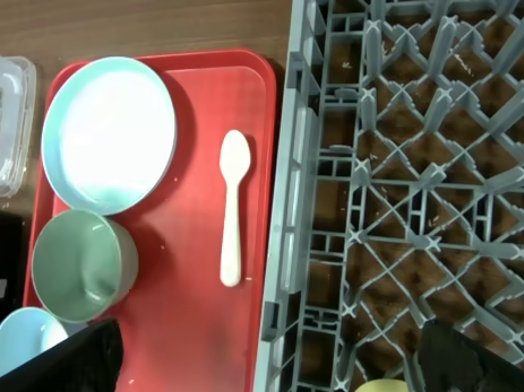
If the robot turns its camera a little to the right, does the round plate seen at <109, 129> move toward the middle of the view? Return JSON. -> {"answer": "no"}
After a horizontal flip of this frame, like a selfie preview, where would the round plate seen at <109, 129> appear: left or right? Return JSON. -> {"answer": "right"}
